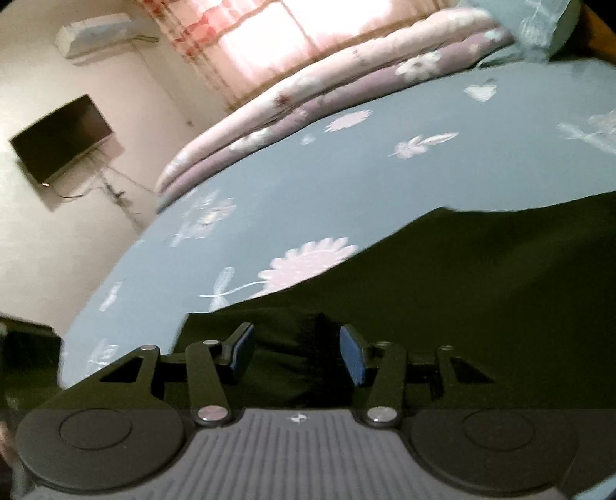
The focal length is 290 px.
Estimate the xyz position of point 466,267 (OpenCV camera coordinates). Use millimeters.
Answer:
(143, 2, 216)

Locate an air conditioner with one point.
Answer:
[96,32]

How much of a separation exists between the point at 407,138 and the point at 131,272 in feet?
3.06

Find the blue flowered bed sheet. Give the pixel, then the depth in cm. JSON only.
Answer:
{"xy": [346, 184], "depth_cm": 47.8}

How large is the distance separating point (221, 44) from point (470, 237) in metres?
2.78

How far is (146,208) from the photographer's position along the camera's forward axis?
6.169 ft

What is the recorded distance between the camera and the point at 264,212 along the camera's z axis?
0.58 meters

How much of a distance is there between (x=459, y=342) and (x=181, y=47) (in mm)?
3100

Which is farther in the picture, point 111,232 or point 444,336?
point 111,232

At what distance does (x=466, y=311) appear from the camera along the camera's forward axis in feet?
0.64

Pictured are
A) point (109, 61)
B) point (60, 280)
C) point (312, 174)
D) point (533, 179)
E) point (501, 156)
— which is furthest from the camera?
point (109, 61)

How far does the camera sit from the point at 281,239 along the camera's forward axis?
1.504 feet

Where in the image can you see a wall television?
(62, 142)

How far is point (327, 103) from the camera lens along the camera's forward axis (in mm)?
912

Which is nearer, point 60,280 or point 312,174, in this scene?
point 312,174

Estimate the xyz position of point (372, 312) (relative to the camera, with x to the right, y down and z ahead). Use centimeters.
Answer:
(6.5, 4.2, 24.9)

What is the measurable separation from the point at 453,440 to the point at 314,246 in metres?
0.35

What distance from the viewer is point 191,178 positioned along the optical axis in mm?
1297

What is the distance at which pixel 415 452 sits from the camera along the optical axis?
0.05 metres

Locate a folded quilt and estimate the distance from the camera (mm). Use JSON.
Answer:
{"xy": [327, 92], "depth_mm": 901}

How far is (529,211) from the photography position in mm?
197
